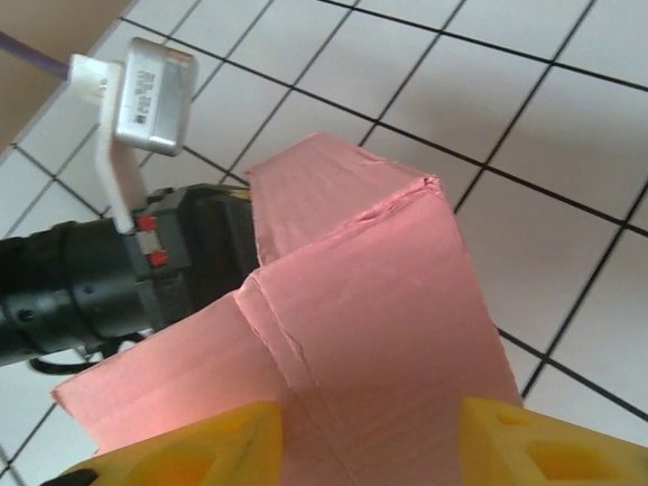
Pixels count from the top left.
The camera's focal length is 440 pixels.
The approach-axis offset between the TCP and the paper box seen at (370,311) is 0.8 centimeters.
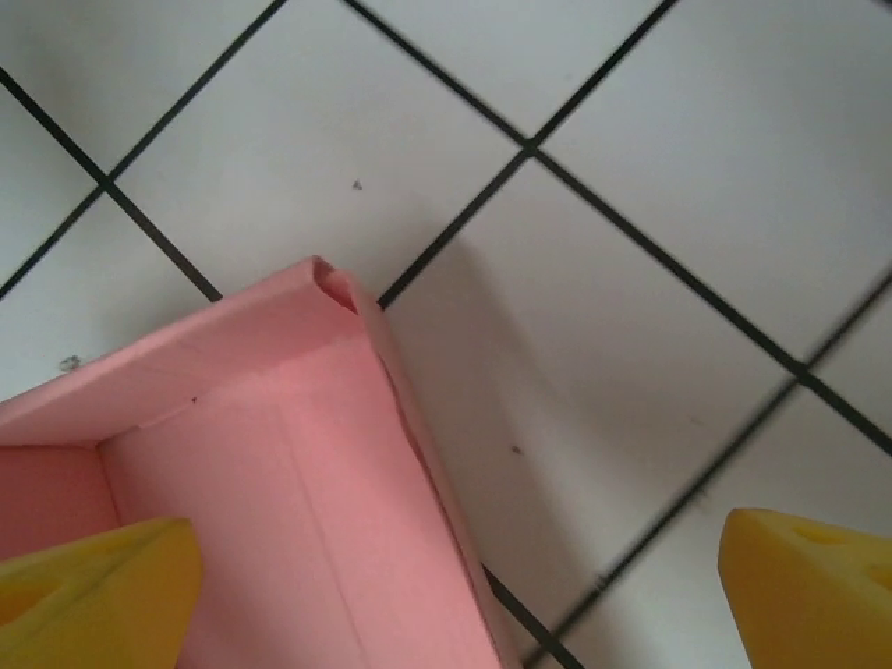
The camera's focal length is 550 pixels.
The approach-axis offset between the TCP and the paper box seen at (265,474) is 6.1 centimeters.
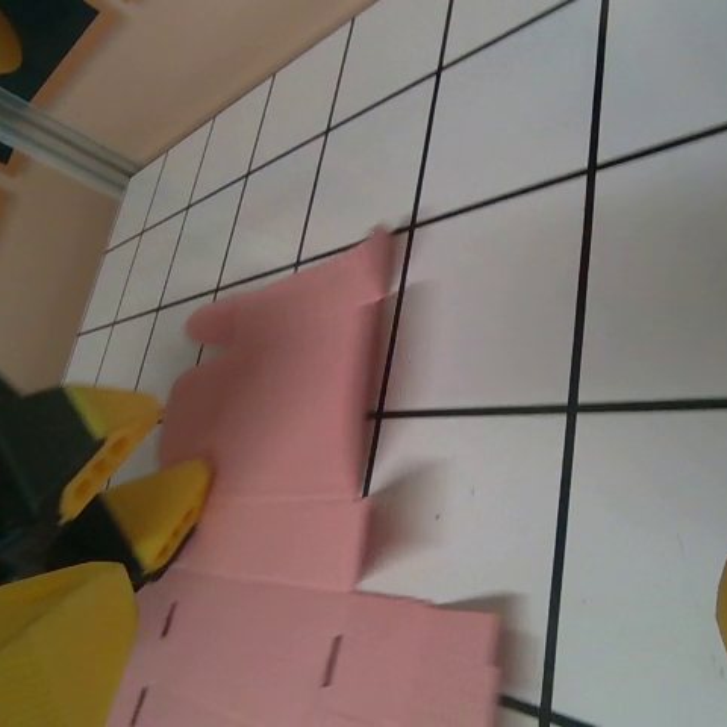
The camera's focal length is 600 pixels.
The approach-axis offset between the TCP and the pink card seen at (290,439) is 19.8 centimeters.
